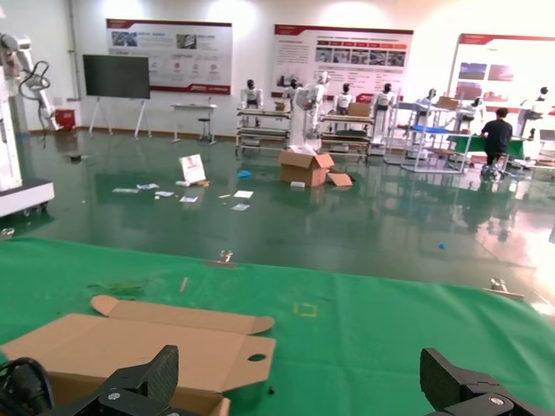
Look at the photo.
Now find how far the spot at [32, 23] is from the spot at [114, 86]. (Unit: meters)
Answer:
1.59m
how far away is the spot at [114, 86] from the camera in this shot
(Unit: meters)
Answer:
7.00m
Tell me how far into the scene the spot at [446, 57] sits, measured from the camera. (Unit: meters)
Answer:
6.38m
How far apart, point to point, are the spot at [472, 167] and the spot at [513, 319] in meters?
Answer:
6.88m
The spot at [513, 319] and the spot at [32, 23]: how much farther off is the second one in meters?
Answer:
5.39m
